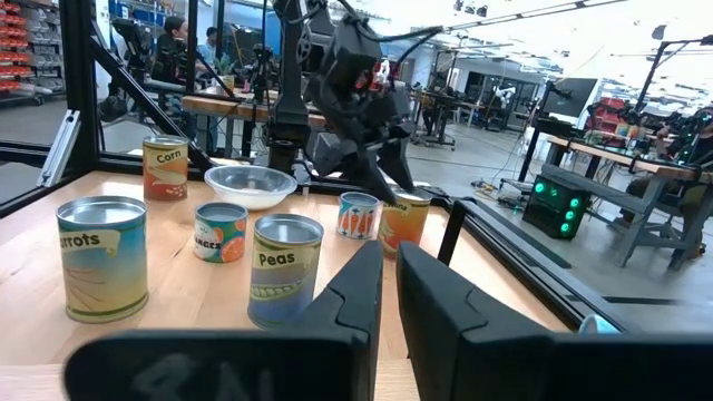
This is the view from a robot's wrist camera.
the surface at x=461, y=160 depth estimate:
4.92 m
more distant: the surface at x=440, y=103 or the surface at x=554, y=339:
the surface at x=440, y=103
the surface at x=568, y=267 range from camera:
2.71 m
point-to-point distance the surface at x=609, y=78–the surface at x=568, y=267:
2.99 m
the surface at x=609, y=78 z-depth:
4.37 m
